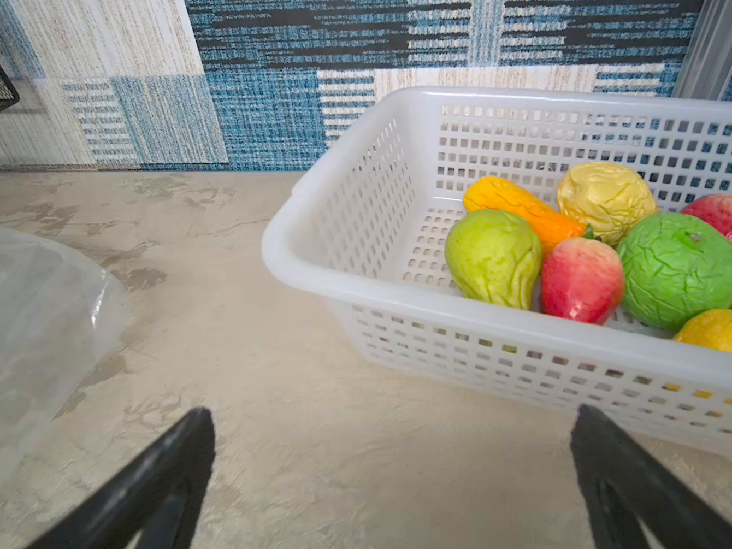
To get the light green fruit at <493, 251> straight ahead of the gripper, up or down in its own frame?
Down
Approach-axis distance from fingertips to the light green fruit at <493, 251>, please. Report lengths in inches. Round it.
5 in
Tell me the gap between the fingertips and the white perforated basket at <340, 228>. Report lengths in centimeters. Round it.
15 cm
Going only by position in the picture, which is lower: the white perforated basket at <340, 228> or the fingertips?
The fingertips
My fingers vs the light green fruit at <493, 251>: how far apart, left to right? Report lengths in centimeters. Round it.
Right: 7 cm
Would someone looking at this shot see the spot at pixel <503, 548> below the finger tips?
Yes
